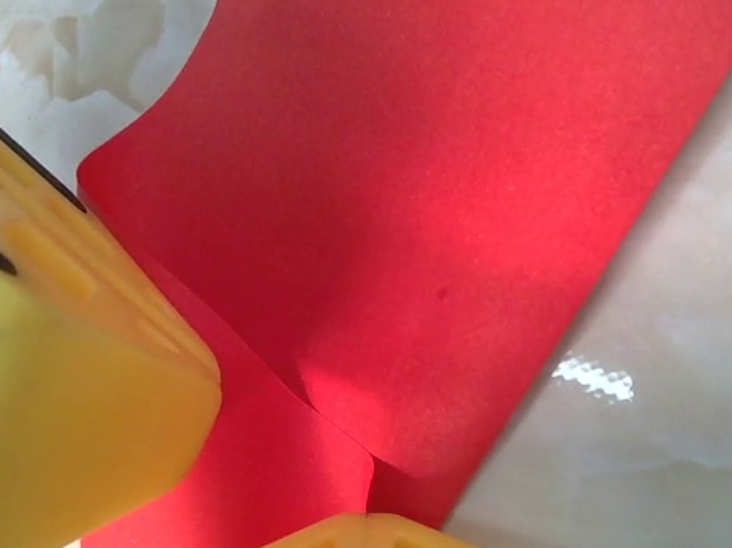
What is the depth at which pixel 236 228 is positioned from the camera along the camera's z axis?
11.6 centimetres

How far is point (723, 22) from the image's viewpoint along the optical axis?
0.268 feet

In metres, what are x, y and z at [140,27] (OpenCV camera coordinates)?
(-0.050, -0.054, 0.140)

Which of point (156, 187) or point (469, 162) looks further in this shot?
point (156, 187)

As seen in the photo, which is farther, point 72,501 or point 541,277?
point 541,277

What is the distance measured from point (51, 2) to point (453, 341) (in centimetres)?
13.8

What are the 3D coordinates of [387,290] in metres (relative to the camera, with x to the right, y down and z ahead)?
(0.003, 0.003, 0.098)

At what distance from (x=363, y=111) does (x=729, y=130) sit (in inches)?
2.13

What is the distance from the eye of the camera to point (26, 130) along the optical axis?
0.508ft

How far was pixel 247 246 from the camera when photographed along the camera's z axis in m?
0.114

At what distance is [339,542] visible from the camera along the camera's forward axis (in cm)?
7.9

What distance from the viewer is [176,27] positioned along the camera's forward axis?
0.134 metres

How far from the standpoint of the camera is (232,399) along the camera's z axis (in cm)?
11.0

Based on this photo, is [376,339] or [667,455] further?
[376,339]

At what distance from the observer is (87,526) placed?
0.066 meters

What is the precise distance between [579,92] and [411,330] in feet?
0.136

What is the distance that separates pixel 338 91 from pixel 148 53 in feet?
0.177

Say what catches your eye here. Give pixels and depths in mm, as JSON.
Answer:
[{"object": "paper", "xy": [461, 162], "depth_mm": 96}]
